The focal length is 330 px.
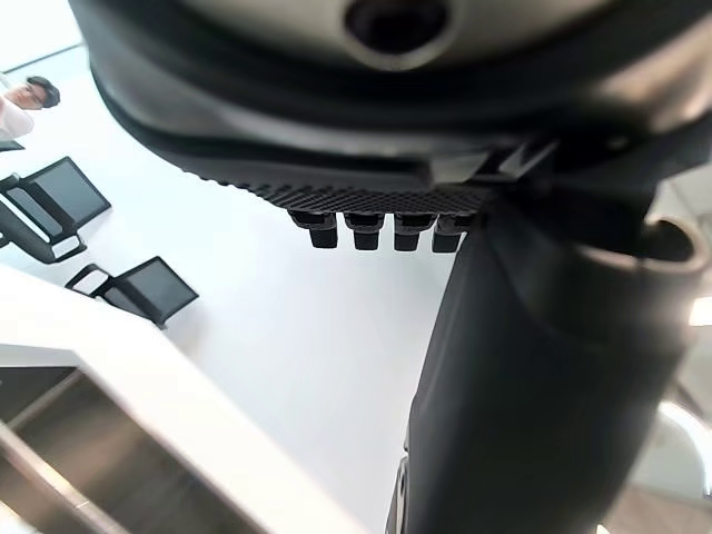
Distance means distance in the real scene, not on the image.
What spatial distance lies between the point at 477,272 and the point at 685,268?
0.085ft

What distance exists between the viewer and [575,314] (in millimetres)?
47

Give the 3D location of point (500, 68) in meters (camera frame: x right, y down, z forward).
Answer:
(0.015, -0.026, 0.040)

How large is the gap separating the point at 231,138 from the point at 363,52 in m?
0.02

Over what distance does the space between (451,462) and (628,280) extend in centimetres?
4.4

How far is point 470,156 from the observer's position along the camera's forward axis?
1.92 inches

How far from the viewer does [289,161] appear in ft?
0.17

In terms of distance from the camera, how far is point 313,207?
83 mm

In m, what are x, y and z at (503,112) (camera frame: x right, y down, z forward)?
(0.017, -0.022, 0.043)

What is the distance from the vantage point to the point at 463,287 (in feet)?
0.20

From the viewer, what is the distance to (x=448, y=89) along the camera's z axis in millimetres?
42

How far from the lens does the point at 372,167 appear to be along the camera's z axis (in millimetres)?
52

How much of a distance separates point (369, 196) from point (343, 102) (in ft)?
0.08

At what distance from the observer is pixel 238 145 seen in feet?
0.16

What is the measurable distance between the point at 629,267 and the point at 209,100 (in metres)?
0.06

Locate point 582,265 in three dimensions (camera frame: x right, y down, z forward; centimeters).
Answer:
(2.8, -0.2, 4.5)

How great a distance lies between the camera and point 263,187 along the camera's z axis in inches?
2.50

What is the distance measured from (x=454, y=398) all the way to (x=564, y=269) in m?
0.03
